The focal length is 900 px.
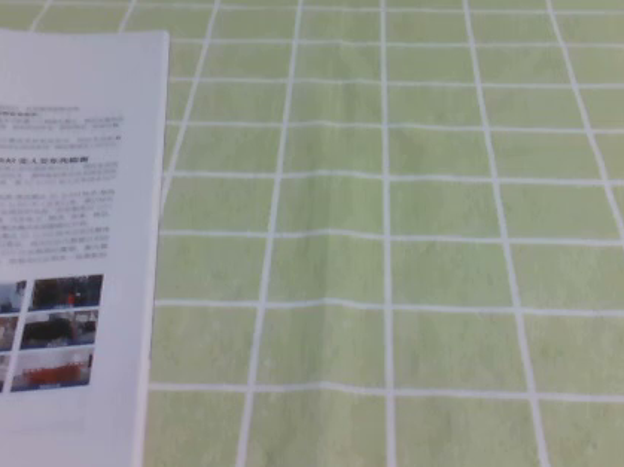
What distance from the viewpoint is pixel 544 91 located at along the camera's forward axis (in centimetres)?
44.1

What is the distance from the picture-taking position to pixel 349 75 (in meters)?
0.456

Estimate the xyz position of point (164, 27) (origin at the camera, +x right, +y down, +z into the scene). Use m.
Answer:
(-0.080, -0.112, 0.493)

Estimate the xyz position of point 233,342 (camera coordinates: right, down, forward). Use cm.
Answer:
(-2.8, 3.9, 32.1)

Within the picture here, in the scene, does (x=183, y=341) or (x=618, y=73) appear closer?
(x=183, y=341)

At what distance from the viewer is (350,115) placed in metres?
0.428

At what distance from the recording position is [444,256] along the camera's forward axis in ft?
1.158

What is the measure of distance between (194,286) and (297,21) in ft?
0.690

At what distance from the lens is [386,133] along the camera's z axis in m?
0.416

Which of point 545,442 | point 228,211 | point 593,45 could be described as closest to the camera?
point 545,442

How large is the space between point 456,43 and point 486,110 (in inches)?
2.54

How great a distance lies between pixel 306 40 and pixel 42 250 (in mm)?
195

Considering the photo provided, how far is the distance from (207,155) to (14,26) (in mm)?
165

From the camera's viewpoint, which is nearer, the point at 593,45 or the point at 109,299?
the point at 109,299

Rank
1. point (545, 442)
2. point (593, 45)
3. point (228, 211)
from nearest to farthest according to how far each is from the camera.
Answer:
point (545, 442) < point (228, 211) < point (593, 45)

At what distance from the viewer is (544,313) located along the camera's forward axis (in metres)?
0.330

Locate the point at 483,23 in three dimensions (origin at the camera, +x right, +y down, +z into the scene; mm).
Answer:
(94, -116, 493)

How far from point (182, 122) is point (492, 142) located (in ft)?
0.473

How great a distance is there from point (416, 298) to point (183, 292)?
0.285 feet

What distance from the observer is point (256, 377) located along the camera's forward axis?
0.309 meters

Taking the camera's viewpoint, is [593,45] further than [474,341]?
Yes

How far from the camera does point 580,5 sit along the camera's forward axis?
1.659ft

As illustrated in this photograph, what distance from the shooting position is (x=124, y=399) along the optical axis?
0.302 m
